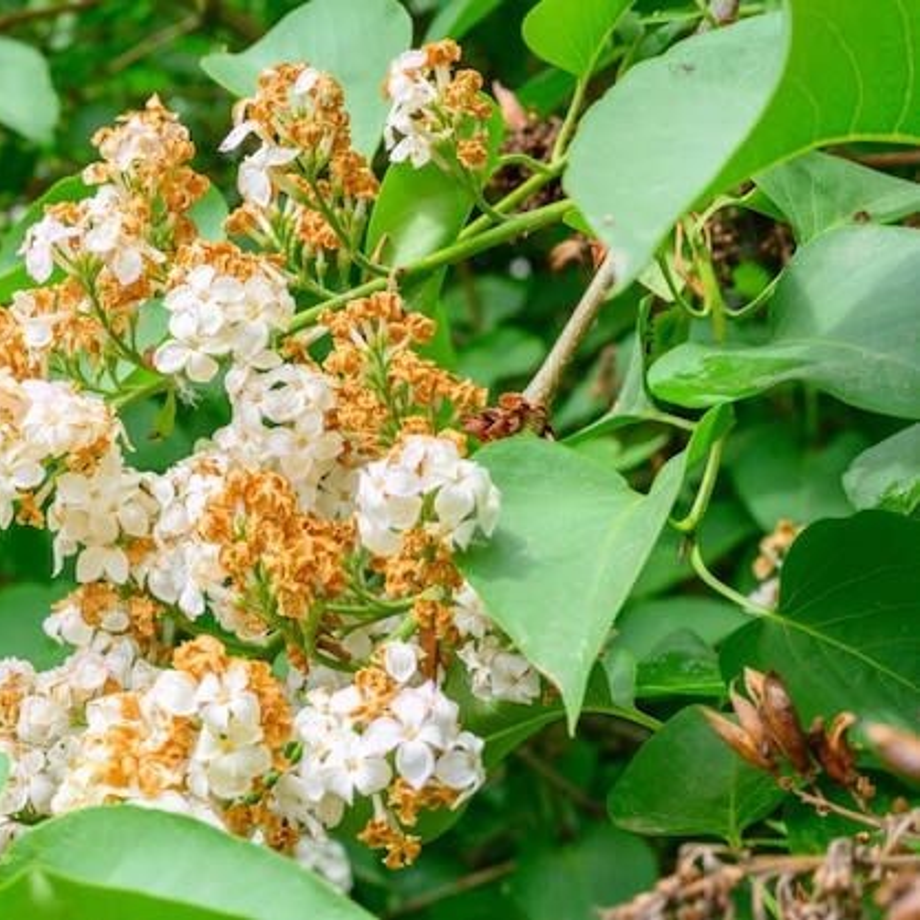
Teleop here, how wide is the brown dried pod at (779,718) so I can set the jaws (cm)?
0.4 cm wide.
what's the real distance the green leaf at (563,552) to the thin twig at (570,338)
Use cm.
Estimated: 8.4 cm.
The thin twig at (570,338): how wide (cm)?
0.3 cm wide.
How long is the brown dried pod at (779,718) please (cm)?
That's around 1.5 cm.
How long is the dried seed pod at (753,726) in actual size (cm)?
I'd put the dried seed pod at (753,726) at 1.2 cm.
